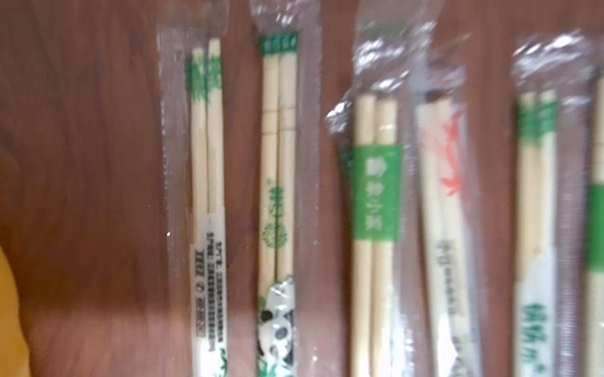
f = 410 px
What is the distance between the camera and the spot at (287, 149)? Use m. Roughly 0.135 m.
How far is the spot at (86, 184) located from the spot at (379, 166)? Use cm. Just about 9.4 cm.
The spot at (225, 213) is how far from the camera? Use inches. The depth is 5.3 in.
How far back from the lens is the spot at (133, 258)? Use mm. It's roughly 129 mm from the lens.
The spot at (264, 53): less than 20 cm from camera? Yes
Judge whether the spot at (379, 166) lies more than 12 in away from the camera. No
